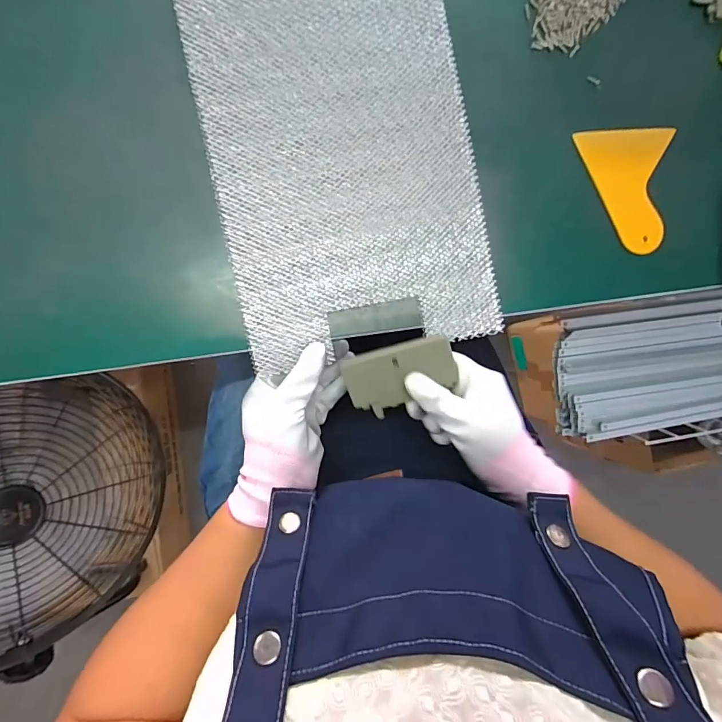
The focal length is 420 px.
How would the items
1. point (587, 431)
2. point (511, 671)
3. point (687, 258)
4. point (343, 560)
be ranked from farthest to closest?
point (587, 431) > point (687, 258) > point (343, 560) > point (511, 671)

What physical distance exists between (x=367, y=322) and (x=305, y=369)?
0.206 ft

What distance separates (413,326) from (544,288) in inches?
6.88

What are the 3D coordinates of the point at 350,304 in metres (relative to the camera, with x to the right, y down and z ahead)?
(-0.008, -0.045, 0.333)

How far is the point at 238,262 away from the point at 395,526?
221mm

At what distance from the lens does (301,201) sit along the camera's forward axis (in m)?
0.327

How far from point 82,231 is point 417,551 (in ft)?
1.457

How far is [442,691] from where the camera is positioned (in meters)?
0.182

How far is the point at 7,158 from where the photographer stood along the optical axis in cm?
38.5

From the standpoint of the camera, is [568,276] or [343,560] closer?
[343,560]

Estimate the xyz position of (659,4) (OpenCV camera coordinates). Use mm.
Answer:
(246, -294, 345)

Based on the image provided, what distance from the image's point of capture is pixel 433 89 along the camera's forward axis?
0.330 m

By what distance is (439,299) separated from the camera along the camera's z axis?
0.340 m

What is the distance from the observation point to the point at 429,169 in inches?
13.22

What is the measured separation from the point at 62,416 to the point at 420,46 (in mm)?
649

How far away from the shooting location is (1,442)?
562mm

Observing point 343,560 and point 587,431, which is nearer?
point 343,560

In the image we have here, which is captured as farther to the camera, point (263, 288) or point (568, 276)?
point (568, 276)

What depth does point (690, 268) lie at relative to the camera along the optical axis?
14.93 inches

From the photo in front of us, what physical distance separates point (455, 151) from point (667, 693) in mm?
354

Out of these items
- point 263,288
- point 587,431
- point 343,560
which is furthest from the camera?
point 587,431

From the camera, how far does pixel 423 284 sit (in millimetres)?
338

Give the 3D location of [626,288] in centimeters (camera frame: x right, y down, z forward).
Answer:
(25.9, -7.1, 41.0)
